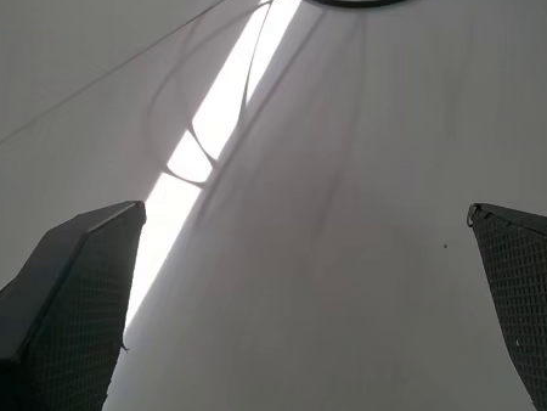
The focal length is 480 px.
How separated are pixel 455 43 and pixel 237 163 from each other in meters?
0.118

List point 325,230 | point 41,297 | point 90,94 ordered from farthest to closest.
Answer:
1. point 90,94
2. point 325,230
3. point 41,297

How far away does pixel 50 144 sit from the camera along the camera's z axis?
0.266 m

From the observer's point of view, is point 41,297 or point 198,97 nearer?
point 41,297

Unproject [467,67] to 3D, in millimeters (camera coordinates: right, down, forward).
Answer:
(88, -63, 216)

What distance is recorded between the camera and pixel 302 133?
0.742ft

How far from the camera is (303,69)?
0.243 m

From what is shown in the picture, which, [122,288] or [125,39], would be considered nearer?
[122,288]

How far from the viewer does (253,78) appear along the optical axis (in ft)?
0.817

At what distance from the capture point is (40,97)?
284 mm

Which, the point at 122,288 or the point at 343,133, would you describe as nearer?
the point at 122,288

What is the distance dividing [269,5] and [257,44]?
2.9cm

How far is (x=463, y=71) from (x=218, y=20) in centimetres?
14.0

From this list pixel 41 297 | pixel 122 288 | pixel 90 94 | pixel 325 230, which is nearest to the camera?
pixel 41 297

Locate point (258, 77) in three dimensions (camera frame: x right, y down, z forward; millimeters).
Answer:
(-8, -67, 248)

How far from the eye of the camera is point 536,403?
80 millimetres

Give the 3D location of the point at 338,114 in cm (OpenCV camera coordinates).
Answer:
(3.1, -4.3, 22.5)

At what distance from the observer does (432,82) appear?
0.218 meters

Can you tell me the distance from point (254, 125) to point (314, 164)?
40 mm

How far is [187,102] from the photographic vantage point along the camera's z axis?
253 millimetres

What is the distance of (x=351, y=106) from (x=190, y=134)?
3.24 inches

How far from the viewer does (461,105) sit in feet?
0.681

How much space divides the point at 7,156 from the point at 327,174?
0.616 ft
